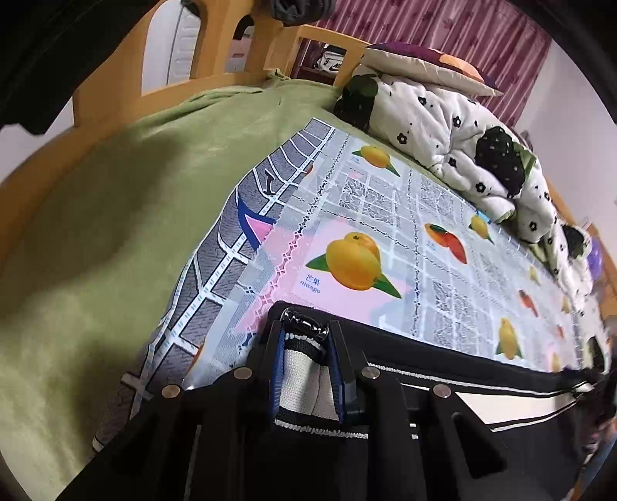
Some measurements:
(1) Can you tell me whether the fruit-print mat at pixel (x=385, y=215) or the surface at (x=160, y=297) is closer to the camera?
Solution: the surface at (x=160, y=297)
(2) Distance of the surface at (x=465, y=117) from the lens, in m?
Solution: 0.354 metres
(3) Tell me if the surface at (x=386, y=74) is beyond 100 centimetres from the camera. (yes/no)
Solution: no
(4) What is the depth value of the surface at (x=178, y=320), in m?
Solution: 0.124 metres
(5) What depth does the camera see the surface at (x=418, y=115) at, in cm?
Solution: 38.6 centimetres
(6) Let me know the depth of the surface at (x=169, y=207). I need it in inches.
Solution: 6.8 inches
